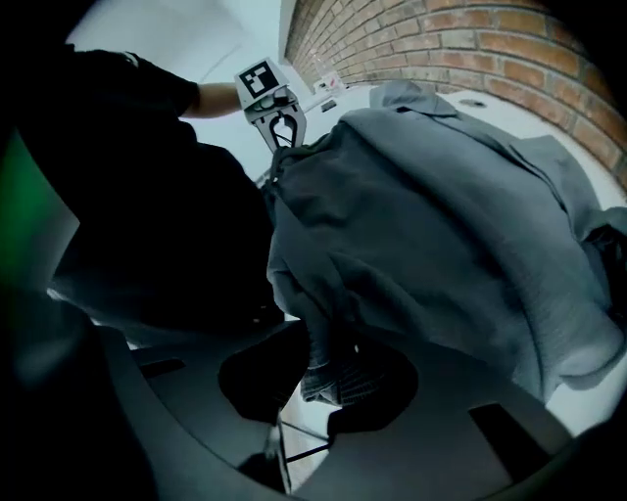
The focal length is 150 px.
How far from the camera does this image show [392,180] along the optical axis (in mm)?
153

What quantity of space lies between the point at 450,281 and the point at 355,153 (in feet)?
0.673

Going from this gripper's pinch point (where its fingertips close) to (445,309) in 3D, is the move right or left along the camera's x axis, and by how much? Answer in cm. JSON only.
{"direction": "right", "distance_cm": 11.5}

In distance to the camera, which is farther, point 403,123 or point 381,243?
point 403,123

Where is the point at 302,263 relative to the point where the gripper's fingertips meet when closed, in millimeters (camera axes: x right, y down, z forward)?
(-8, -42, 14)

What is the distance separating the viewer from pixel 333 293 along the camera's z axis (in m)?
0.111

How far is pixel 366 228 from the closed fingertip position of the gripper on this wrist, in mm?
99

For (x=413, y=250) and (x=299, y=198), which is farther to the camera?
(x=299, y=198)

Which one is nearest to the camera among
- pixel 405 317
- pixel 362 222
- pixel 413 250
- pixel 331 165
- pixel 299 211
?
pixel 405 317

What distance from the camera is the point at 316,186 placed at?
183 millimetres

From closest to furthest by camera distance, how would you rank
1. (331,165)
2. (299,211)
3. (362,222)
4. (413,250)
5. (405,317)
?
(405,317)
(413,250)
(362,222)
(299,211)
(331,165)

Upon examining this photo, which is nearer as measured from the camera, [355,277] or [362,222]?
[355,277]

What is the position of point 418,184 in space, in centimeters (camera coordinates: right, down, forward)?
(11.0, -7.4, 14.0)

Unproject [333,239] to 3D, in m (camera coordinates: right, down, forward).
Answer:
(0.013, -0.011, 0.146)

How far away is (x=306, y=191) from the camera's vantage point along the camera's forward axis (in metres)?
0.182

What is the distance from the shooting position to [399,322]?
0.344 ft

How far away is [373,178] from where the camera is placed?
0.160m

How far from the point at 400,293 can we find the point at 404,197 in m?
0.101

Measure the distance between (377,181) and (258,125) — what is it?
0.250m

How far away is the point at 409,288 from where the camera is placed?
0.114m

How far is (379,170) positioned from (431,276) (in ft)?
0.443

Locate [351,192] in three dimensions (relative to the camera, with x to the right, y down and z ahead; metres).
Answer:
(0.034, -0.066, 0.160)

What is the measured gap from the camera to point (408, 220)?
136 mm

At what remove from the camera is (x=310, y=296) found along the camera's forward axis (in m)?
0.109

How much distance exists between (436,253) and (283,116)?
33.6 centimetres

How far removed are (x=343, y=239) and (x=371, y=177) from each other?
87 mm
